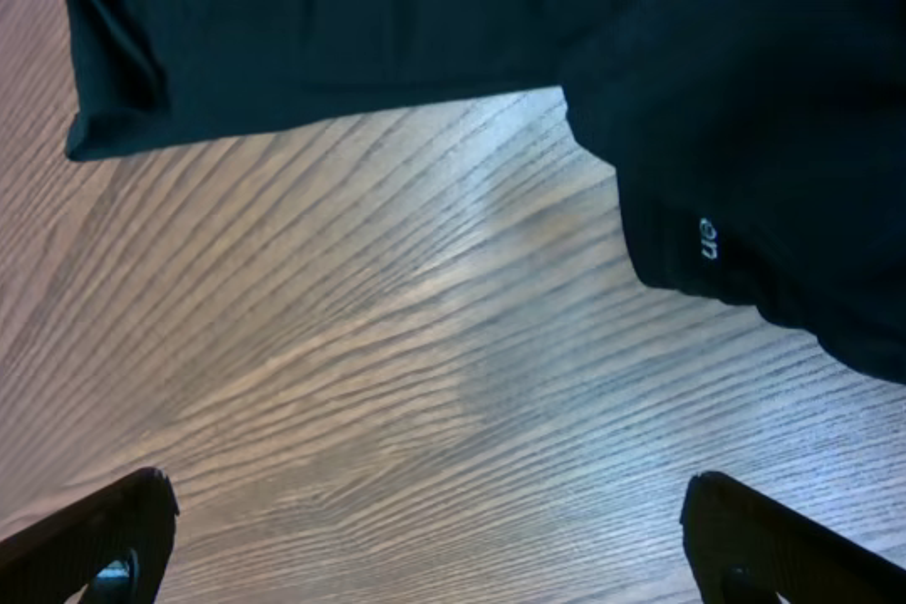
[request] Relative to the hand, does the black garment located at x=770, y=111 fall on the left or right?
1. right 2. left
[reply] 1
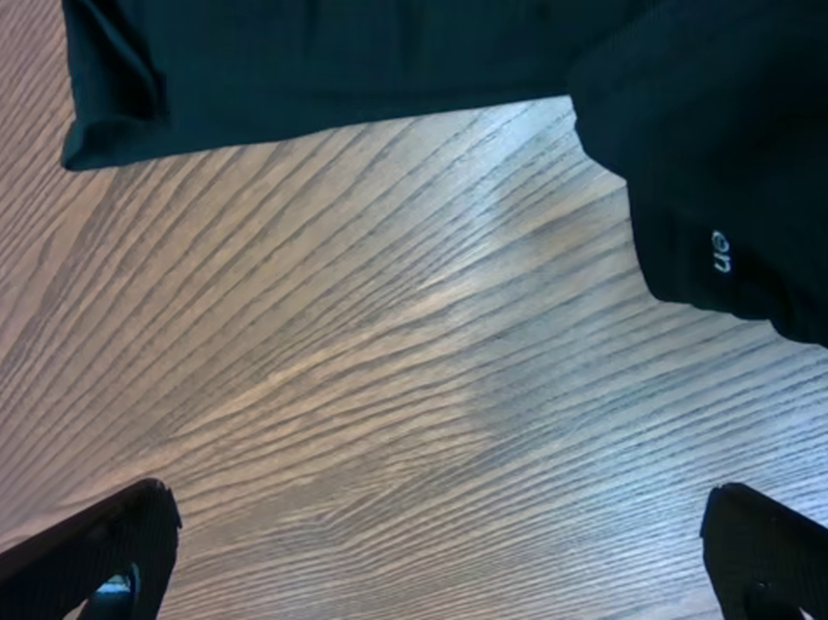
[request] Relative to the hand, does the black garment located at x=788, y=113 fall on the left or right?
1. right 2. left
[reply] 1
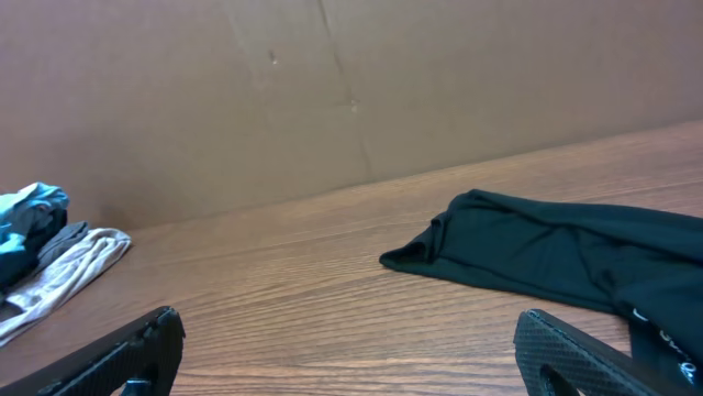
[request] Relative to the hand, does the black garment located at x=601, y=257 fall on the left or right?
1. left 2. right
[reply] 2
